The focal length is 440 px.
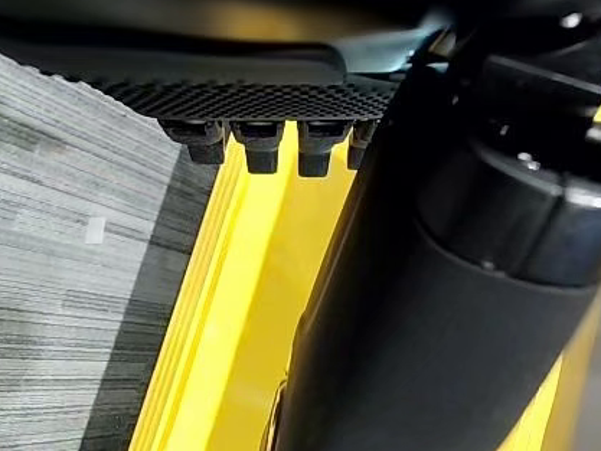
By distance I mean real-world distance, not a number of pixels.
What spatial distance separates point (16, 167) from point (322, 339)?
2.020 ft

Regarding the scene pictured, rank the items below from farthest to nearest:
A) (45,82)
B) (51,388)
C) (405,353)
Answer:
(51,388)
(45,82)
(405,353)

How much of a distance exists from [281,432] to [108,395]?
2.485ft

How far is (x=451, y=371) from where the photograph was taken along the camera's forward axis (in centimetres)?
7.6

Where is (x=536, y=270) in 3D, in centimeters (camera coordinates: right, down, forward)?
(3.4, 0.6, 6.4)

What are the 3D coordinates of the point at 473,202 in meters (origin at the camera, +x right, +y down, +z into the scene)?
(0.024, -0.003, 0.061)

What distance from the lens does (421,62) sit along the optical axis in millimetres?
64

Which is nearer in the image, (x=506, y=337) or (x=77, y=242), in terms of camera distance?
(x=506, y=337)

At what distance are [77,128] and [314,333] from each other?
63.0cm

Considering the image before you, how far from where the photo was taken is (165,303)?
2.616 ft

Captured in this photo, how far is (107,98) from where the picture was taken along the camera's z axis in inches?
24.91

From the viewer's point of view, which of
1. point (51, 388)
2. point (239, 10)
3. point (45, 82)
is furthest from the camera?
point (51, 388)

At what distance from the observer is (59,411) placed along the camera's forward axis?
690mm

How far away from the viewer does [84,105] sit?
61.1 cm

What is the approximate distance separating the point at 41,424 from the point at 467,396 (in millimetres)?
777

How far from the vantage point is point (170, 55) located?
0.203 feet

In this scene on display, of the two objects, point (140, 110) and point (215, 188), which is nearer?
point (140, 110)

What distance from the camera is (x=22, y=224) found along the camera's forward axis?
58.7cm

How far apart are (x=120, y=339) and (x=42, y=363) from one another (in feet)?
0.39

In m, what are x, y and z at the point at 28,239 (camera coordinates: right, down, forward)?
(-0.372, 0.020, 0.597)

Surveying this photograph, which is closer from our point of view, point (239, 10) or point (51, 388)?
point (239, 10)

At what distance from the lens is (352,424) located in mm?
89

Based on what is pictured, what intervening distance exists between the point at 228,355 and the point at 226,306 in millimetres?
79
